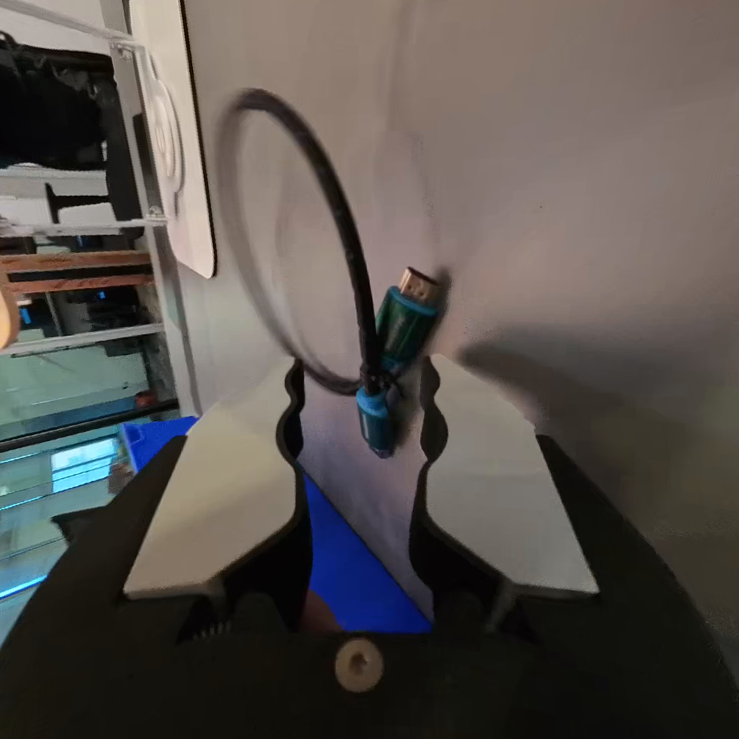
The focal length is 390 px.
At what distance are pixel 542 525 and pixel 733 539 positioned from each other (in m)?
0.054

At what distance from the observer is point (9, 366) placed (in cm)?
482.0

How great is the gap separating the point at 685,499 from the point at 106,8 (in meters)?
0.690

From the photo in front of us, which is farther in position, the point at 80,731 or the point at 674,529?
the point at 674,529

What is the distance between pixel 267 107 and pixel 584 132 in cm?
16.3

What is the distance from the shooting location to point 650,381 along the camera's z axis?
0.311ft

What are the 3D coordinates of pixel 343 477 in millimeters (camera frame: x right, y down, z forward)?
(-16, 68, 239)

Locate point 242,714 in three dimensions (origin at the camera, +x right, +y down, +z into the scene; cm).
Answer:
(-1.4, 3.9, 4.2)

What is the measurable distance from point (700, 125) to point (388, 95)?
99mm

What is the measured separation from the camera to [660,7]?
8.2 cm

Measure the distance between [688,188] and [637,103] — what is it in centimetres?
2.1

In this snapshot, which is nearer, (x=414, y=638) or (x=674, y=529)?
(x=414, y=638)

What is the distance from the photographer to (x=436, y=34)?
0.124 metres

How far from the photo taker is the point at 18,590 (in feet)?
15.614

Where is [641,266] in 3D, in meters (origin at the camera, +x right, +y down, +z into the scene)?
(0.062, -0.023, 0.092)

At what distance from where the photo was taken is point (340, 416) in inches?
8.89

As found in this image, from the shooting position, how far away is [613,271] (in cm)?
9.7

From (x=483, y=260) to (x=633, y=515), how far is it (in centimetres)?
8.4

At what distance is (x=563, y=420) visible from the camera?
0.115 metres

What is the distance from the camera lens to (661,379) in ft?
0.306
